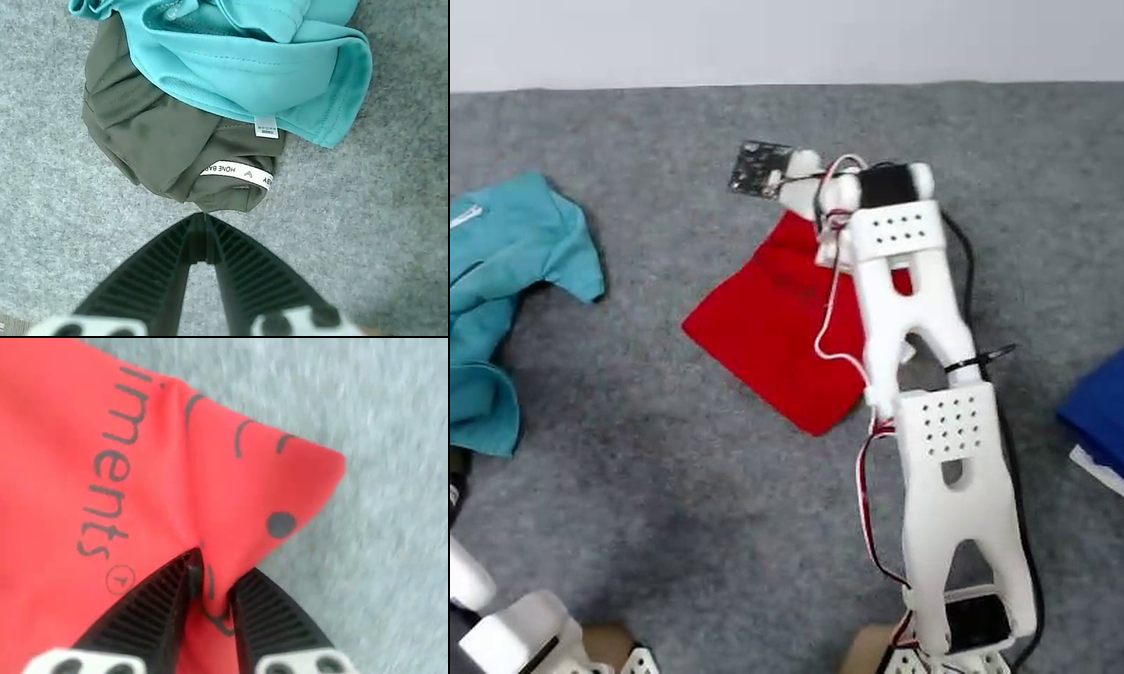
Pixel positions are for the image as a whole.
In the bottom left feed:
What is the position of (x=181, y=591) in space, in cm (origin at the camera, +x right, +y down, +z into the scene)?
(-1.7, 3.0, 11.0)

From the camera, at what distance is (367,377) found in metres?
0.162

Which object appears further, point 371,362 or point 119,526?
point 371,362

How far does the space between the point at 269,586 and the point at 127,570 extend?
63 mm

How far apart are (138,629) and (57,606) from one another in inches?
2.67

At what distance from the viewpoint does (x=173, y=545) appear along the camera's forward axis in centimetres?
13.4

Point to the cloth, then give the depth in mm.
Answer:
(140, 478), 127 mm

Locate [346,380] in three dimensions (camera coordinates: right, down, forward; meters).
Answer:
(0.058, -0.063, 0.159)

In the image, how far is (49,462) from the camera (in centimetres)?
12.0

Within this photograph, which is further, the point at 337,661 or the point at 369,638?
the point at 369,638

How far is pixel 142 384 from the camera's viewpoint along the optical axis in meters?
0.121

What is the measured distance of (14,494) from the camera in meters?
0.120

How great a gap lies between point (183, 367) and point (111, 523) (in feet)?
0.236

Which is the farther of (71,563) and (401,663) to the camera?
(401,663)

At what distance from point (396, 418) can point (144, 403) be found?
0.136 m

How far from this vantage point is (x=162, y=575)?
11.3 centimetres

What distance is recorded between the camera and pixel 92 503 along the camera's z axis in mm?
127

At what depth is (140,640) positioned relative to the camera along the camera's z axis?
0.084 meters
